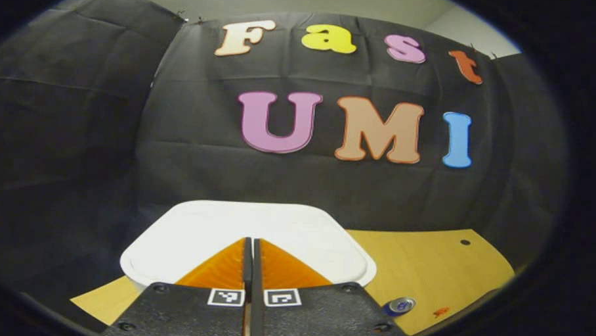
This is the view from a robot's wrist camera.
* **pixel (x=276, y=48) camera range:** 0.791m.
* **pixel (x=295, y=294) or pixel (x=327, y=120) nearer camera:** Pixel (x=295, y=294).
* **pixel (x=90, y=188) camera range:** 0.500m.
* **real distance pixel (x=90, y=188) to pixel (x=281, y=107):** 0.883m.
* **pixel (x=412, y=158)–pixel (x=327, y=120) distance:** 0.385m.
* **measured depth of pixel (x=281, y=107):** 0.798m.
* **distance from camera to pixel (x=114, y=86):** 0.539m.
